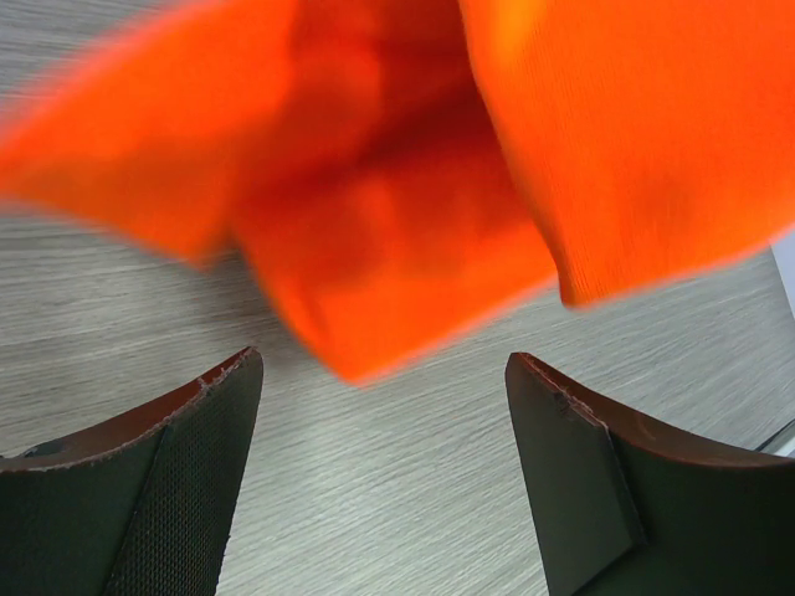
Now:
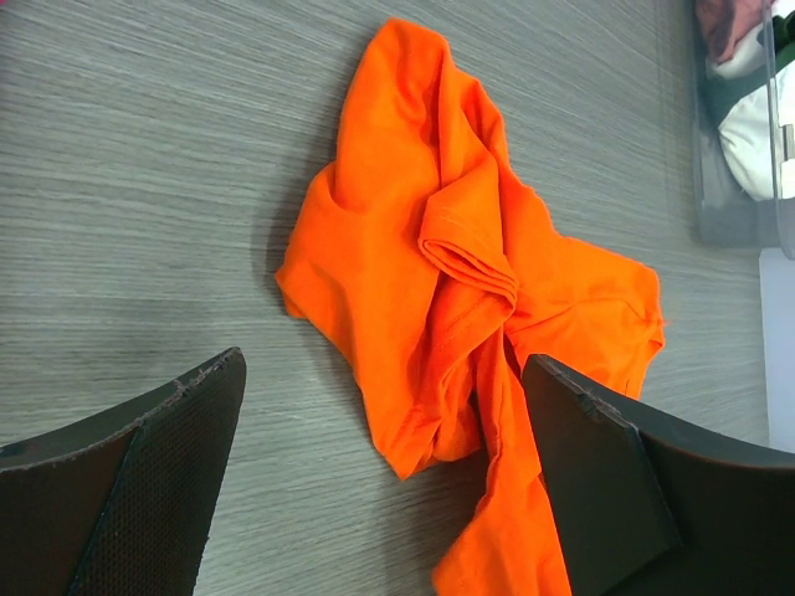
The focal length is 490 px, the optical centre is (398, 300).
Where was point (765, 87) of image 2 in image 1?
out of view
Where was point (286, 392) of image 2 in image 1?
hidden
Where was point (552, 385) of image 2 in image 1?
on the gripper
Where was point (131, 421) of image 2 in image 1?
on the gripper
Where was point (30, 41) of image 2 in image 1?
out of view
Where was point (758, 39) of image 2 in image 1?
out of view
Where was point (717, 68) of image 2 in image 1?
out of view
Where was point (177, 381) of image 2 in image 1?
on the gripper
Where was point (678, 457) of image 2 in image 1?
on the gripper
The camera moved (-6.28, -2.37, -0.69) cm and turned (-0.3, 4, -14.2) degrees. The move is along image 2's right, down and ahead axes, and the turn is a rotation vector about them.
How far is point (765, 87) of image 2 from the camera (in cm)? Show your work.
Same point in image 1: out of view, so can't triangulate
Estimated depth ~ 55.0 cm
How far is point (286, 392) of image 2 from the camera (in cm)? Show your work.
Same point in image 1: hidden, so can't triangulate
Estimated depth ~ 23.5 cm
